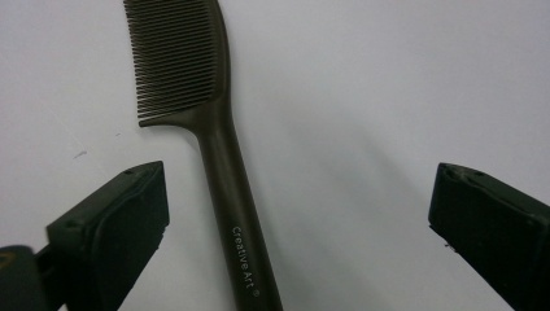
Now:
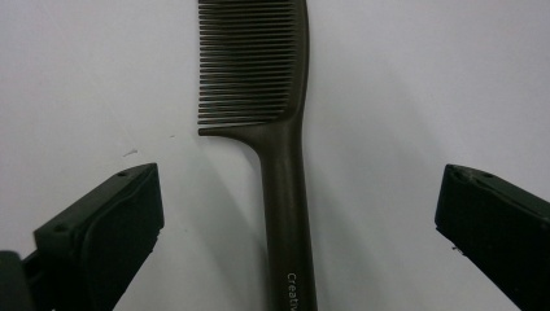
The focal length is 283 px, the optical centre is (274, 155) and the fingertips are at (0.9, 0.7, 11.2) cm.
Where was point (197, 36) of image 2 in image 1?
[129, 39]
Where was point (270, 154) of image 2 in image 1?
[204, 130]
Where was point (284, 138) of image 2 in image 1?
[215, 114]
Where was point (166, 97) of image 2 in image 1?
[108, 100]
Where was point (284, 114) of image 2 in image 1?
[213, 96]
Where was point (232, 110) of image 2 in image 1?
[167, 100]
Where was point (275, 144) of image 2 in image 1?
[207, 121]
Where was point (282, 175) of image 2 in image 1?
[216, 145]
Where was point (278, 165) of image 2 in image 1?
[211, 137]
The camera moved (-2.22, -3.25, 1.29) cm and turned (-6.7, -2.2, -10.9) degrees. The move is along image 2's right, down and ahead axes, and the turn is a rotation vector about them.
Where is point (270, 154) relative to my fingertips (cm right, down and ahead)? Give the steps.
Match in image 1: (204, 130)
Lens distortion: small
With the camera's turn undone = (204, 130) rotated by (6.7, 2.2, 10.9) degrees = (223, 85)
Shift in y = 85 - 154 = -69 px
Pixels from centre = 85 - 155 = -70 px
Depth = (focal length * move down - pixels from centre * move ahead) / shift = (283 * (-3.25) - (-70) * 1.29) / (-69) = (-919.75 - (-90.3)) / (-69) = -829.45 / (-69) = 12.0 cm
Right of the camera = (x - centre x) * depth / focal length = (270 - 274) * 12.0 / 283 = -0.2 cm
Down from the camera = (y - centre y) * depth / focal length = (154 - 155) * 12.0 / 283 = 0.0 cm
Offset = (right, down, depth) - fingertips = (-0.2, 0.0, 12.0) - (0.9, 0.7, 11.2) = (-1.1, -0.7, 0.8) cm
Between the fingers? maybe
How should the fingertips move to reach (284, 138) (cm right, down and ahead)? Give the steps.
Match in image 1: (215, 114)
Lens distortion: small
With the camera's turn undone = (215, 114) rotated by (6.7, 2.2, 10.9) degrees = (237, 70)
Shift in y = 70 - 138 = -68 px
Pixels from centre = 70 - 155 = -85 px
Depth = (focal length * move down - pixels from centre * move ahead) / shift = (283 * (-3.25) - (-85) * 1.29) / (-68) = (-919.75 - (-109.65)) / (-68) = -810.1 / (-68) = 11.9 cm
Right of the camera = (x - centre x) * depth / focal length = (284 - 274) * 11.9 / 283 = 0.4 cm
Down from the camera = (y - centre y) * depth / focal length = (138 - 155) * 11.9 / 283 = -0.7 cm
Offset = (right, down, depth) - fingertips = (0.4, -0.7, 11.9) - (0.9, 0.7, 11.2) = (-0.5, -1.4, 0.7) cm
Between the fingers? maybe
